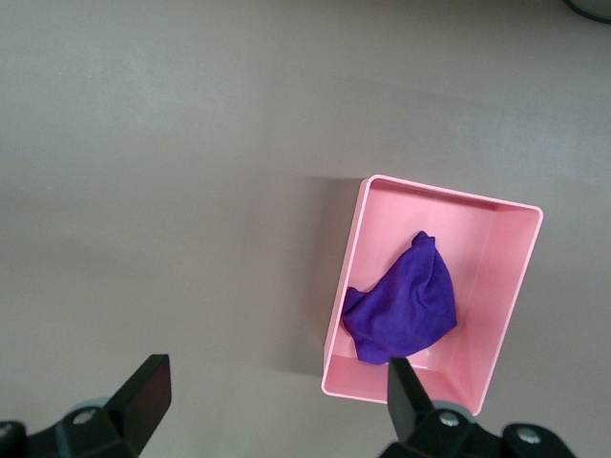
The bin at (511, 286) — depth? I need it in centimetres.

52.5

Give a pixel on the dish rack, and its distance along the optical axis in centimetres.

No dish rack in this image.

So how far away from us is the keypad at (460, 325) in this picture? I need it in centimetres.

No keypad visible.

